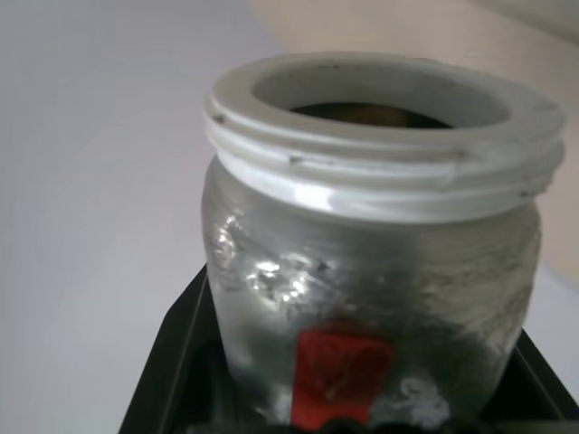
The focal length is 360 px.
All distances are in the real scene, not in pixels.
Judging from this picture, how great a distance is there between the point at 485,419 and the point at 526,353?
1.5 centimetres

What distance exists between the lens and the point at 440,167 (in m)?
0.065

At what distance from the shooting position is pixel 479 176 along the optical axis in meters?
0.070

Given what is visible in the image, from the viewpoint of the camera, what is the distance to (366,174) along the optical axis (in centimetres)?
6.4

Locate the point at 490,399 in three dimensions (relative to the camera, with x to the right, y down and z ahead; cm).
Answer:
(3.7, 3.3, 6.5)

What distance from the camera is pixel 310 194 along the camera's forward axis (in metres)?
0.062

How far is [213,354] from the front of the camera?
2.40 inches

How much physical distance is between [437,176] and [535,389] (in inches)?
1.60

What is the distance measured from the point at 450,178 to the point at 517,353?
34mm

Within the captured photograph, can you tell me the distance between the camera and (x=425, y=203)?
0.211 feet

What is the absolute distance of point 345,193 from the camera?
2.49 inches

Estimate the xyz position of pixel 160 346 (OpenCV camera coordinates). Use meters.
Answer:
(-0.022, 0.022, 0.061)

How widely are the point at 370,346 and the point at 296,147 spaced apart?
35 millimetres

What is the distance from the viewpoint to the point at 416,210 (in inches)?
2.51

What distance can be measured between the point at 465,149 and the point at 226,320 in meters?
0.059

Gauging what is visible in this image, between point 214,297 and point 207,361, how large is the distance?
11 millimetres

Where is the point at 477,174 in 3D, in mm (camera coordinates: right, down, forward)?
(37, -9, 69)

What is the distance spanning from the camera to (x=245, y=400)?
0.204 feet
